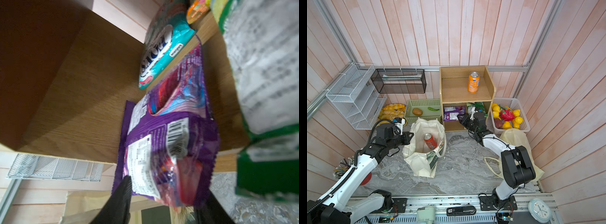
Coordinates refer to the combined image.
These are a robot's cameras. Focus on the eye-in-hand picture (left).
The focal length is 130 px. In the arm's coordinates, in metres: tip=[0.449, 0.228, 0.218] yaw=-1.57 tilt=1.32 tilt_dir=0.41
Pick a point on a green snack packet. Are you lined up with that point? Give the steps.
Green snack packet: pixel (290, 97)
Spot straight below the gripper: (158, 181)
Offset right in the picture ≈ 0.087 m
Offset up in the picture ≈ 0.014 m
Picture right, in the arm's axes = (cos(yaw), sin(yaw)) = (cos(-1.57), sin(-1.57)) = (0.001, -1.000)
Picture up, in the arm's axes = (-sin(yaw), cos(yaw)) = (1.000, 0.001)
Move = offset right × picture right + offset up × picture up = 0.087 × (0.001, -1.000) + 0.014 × (1.000, 0.001) = (0.014, -0.087) m
Target = tip + move = (0.449, 0.228) + (0.014, -0.087) = (0.463, 0.141) m
Length of the move = √(0.014² + (-0.087)²) = 0.088 m
Lined up (within 0.02 m)? 0.088 ≥ 0.02, so no
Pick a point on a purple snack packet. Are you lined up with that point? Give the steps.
Purple snack packet: pixel (164, 136)
Spot straight below the gripper: (158, 181)
Offset right in the picture ≈ 0.023 m
Offset up in the picture ≈ 0.023 m
Picture right, in the arm's axes = (cos(yaw), sin(yaw)) = (cos(-1.57), sin(-1.57)) = (0.001, -1.000)
Picture up, in the arm's axes = (-sin(yaw), cos(yaw)) = (1.000, 0.001)
Move = offset right × picture right + offset up × picture up = 0.023 × (0.001, -1.000) + 0.023 × (1.000, 0.001) = (0.023, -0.023) m
Target = tip + move = (0.449, 0.228) + (0.023, -0.023) = (0.472, 0.205) m
Length of the move = √(0.023² + (-0.023)²) = 0.033 m
Lined up (within 0.02 m)? 0.033 ≥ 0.02, so no
